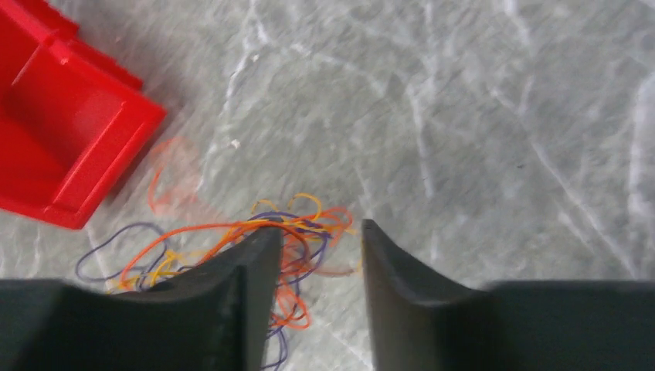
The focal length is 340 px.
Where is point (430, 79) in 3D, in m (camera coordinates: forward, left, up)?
(0.244, -0.071, 0.076)

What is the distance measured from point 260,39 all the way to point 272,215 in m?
0.14

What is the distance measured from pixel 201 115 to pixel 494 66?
23.0 centimetres

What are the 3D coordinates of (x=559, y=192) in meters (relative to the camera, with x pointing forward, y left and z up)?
(0.223, -0.152, -0.006)

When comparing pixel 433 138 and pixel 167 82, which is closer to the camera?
pixel 433 138

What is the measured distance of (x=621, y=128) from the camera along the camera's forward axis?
0.22m

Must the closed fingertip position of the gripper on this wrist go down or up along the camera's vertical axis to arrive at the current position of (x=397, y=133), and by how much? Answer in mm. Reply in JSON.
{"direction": "up", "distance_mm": 56}

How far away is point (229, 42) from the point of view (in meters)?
0.28

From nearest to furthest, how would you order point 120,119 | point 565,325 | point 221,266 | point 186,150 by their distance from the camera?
point 565,325
point 221,266
point 120,119
point 186,150

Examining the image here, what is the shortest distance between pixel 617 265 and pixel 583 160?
0.232 ft

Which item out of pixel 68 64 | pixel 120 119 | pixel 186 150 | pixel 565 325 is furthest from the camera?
pixel 186 150

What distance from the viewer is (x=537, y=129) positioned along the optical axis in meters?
0.23

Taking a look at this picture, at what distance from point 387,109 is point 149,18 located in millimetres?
226

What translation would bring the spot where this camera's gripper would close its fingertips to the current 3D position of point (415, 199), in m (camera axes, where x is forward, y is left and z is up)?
(0.091, -0.064, 0.007)

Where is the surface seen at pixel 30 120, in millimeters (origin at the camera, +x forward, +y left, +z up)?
(308, 282, 59)

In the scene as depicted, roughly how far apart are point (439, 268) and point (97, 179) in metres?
0.26

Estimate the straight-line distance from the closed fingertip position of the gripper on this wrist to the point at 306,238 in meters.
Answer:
0.11

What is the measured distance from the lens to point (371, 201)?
24.6 centimetres

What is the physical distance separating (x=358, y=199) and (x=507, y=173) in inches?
4.11

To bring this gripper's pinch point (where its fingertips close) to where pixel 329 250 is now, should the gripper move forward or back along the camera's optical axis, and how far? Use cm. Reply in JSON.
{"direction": "forward", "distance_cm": 10.1}

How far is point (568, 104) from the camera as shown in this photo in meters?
0.23

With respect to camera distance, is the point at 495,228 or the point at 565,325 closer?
the point at 565,325

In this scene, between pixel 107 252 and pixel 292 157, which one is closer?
pixel 292 157

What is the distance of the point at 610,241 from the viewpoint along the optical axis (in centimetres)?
21.6

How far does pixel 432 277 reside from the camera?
8.6 cm

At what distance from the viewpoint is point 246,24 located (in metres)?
0.28

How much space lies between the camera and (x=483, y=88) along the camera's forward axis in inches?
9.32
